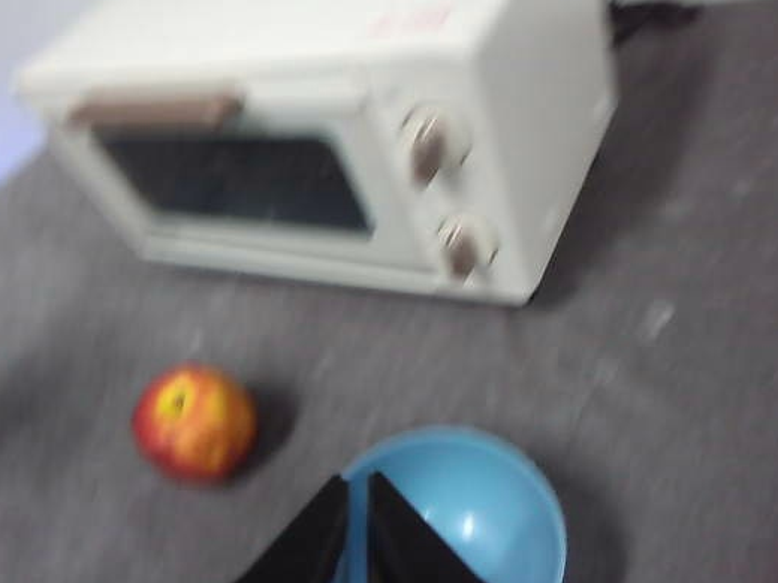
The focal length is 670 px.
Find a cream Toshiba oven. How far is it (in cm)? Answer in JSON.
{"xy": [383, 132], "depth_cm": 36.0}
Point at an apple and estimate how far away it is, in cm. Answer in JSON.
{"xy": [195, 416], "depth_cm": 40.8}
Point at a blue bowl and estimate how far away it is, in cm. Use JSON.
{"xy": [478, 491], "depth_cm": 35.1}
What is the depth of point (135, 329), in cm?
58.4
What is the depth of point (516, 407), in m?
0.408
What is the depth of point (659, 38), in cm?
60.4
